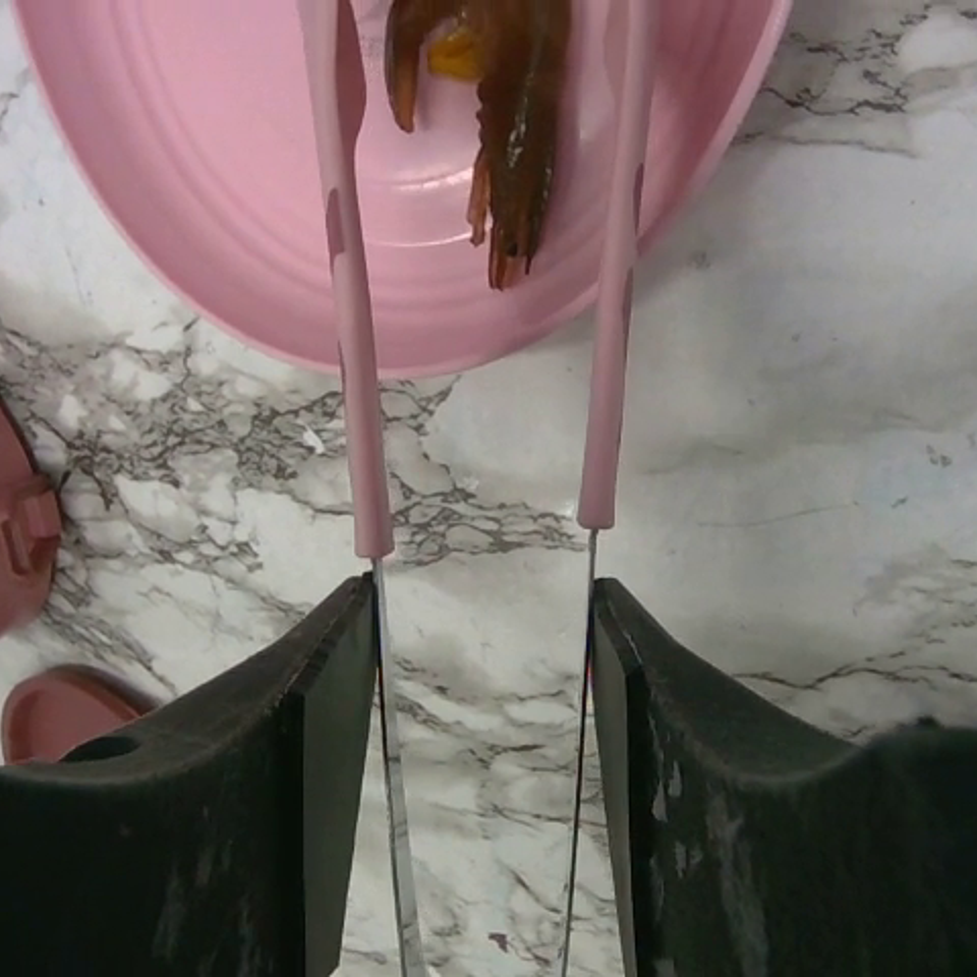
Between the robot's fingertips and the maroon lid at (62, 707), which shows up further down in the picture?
The maroon lid at (62, 707) is further down in the picture.

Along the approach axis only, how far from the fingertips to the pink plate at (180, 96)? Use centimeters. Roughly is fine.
Around 14cm to go.

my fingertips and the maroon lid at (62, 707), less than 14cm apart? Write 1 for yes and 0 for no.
0

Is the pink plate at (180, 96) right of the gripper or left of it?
The answer is left.

